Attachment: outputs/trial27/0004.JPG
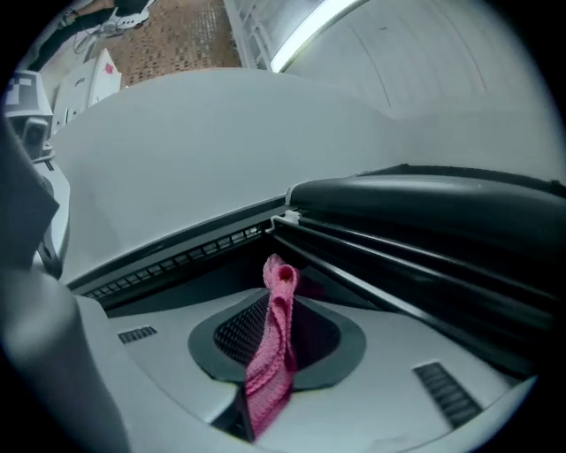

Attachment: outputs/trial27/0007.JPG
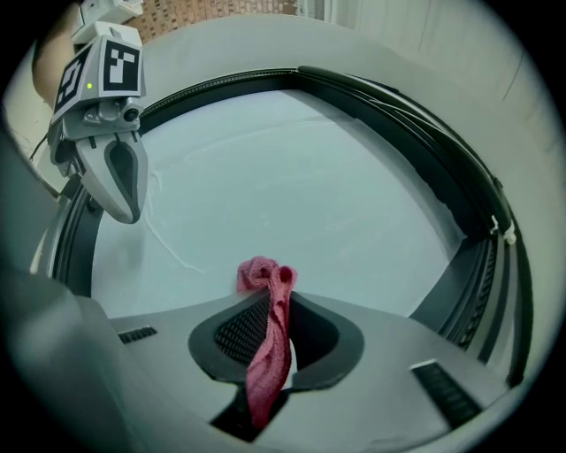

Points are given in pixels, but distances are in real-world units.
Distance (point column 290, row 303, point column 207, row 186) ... 7.8 inches.
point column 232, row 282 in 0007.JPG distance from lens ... 5.2 inches.
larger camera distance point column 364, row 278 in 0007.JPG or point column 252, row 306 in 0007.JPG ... Point column 364, row 278 in 0007.JPG.
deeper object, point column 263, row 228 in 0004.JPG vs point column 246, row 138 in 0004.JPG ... Point column 246, row 138 in 0004.JPG.
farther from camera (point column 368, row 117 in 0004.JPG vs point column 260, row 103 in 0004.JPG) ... Point column 368, row 117 in 0004.JPG.
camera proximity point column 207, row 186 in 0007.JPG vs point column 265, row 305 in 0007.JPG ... Point column 265, row 305 in 0007.JPG.
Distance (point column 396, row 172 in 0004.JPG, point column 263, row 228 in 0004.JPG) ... 29.2 inches.
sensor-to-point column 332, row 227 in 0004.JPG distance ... 4.6 inches.
